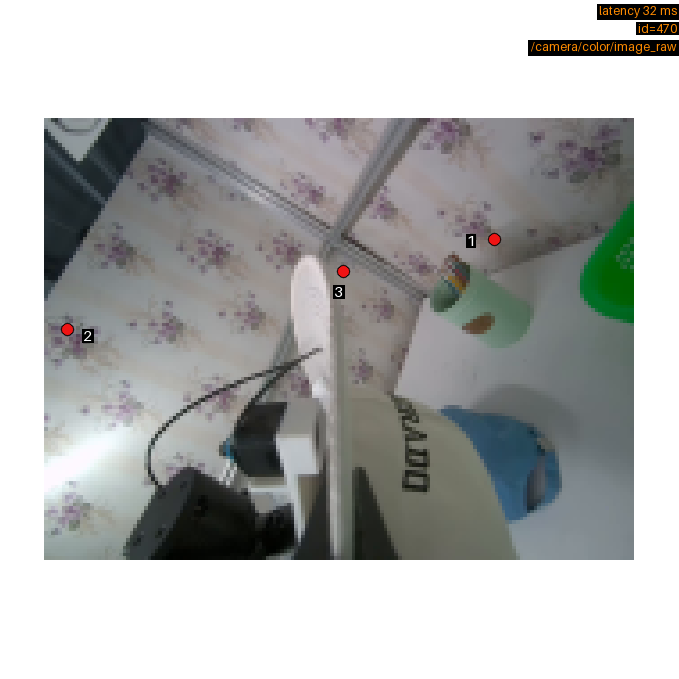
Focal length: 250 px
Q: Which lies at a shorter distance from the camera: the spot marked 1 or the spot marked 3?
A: spot marked 1
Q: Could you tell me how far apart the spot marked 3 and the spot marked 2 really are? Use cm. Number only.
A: 73
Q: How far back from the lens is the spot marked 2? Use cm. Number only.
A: 60
